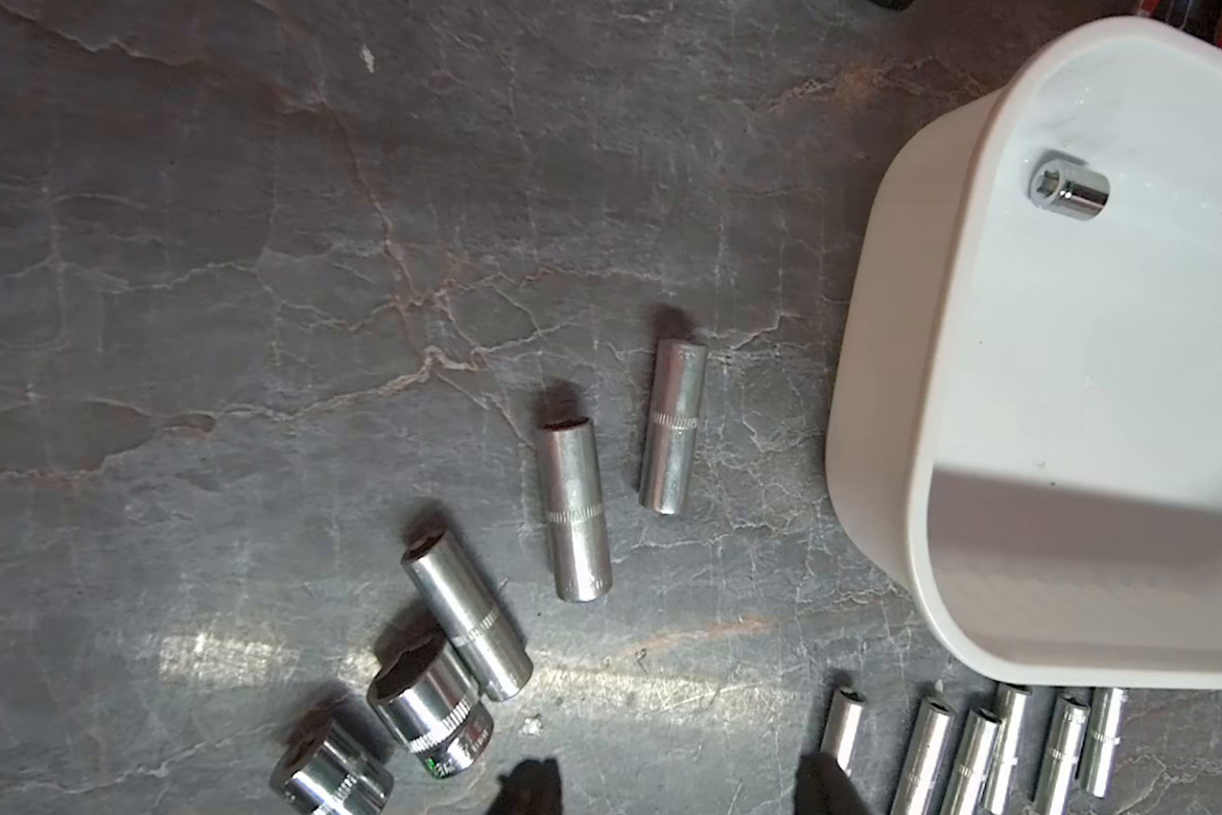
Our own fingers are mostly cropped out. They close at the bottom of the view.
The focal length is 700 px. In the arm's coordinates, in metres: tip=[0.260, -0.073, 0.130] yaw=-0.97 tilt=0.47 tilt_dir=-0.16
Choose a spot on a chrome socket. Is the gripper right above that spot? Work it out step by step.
Chrome socket: at (463, 603)
Where the gripper would land: (543, 529)
Gap right in the image ≈ -0.023 m
Gap up in the image ≈ -0.016 m
Image right, in the arm's axes = (cos(yaw), sin(yaw)) = (cos(-0.97), sin(-0.97)) = (0.565, -0.825)
Image up, in the arm's axes = (-sin(yaw), cos(yaw)) = (0.825, 0.565)
Move = gap right · image right + gap up · image up = -0.023 · (0.565, -0.825) + (-0.016) · (0.825, 0.565) = (-0.026, 0.010) m
Goal = tip + move = (0.260, -0.073) + (-0.026, 0.010) = (0.234, -0.063) m
Distance to move = √((-0.026)² + 0.010²) = 0.028 m
Lined up (within 0.02 m)? 0.028 ≥ 0.02, so no
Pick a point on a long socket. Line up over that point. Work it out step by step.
Long socket: at (567, 446)
Where the gripper would land: (543, 529)
Gap right in the image ≈ 0.006 m
Gap up in the image ≈ 0.023 m
Image right, in the arm's axes = (cos(yaw), sin(yaw)) = (cos(-0.97), sin(-0.97)) = (0.565, -0.825)
Image up, in the arm's axes = (-sin(yaw), cos(yaw)) = (0.825, 0.565)
Move = gap right · image right + gap up · image up = 0.006 · (0.565, -0.825) + 0.023 · (0.825, 0.565) = (0.022, 0.008) m
Goal = tip + move = (0.260, -0.073) + (0.022, 0.008) = (0.282, -0.065) m
Distance to move = √(0.022² + 0.008²) = 0.023 m
Lined up before the move (within 0.02 m)? 0.023 ≥ 0.02, so no
